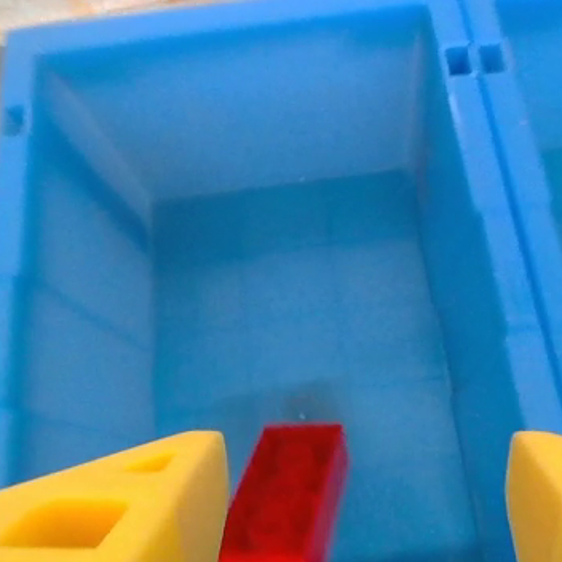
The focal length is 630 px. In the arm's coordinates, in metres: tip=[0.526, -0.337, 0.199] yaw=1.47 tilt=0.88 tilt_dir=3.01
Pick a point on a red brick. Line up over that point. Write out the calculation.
Red brick: pixel (280, 511)
Spot straight below the gripper: (355, 493)
Offset right in the picture ≈ -0.024 m
Offset up in the picture ≈ -0.006 m
Picture right, in the arm's axes = (cos(yaw), sin(yaw)) = (cos(1.47), sin(1.47)) = (0.101, 0.995)
Picture up, in the arm's axes = (-sin(yaw), cos(yaw)) = (-0.995, 0.101)
Move = offset right * picture right + offset up * picture up = -0.024 * (0.101, 0.995) + (-0.006) * (-0.995, 0.101) = (0.004, -0.024) m
Goal = tip + move = (0.526, -0.337) + (0.004, -0.024) = (0.530, -0.361) m
Distance to move = sqrt(0.004^2 + (-0.024)^2) = 0.024 m
Lined up before moving (within 0.02 m)? 0.024 >= 0.02, so no
